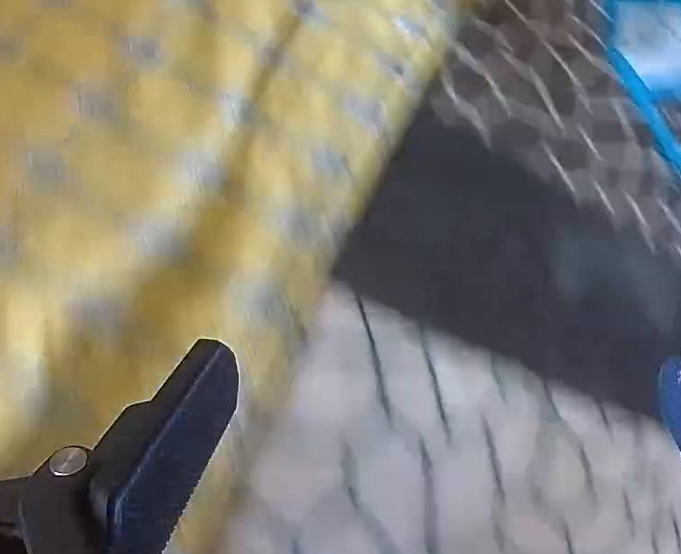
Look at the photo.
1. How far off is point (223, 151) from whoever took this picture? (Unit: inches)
Looks like 7.0 inches.
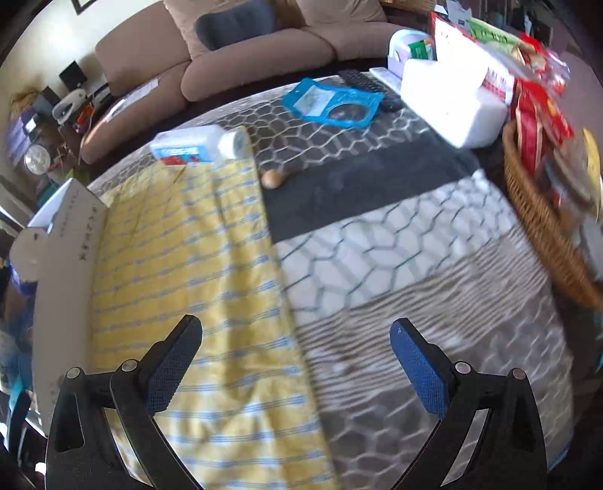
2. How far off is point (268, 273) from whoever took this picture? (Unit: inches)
Looks like 9.0 inches.
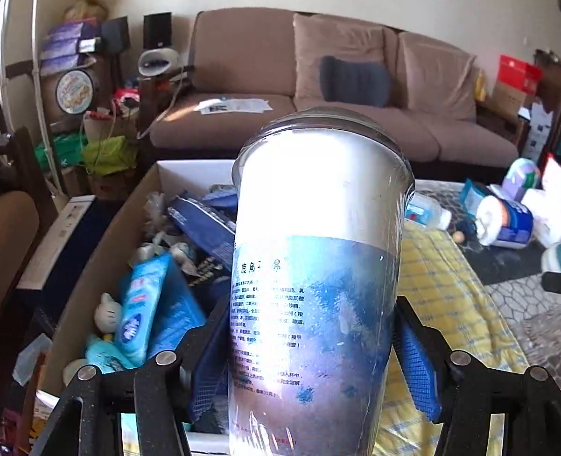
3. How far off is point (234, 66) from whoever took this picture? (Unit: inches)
Looks like 53.6 inches.
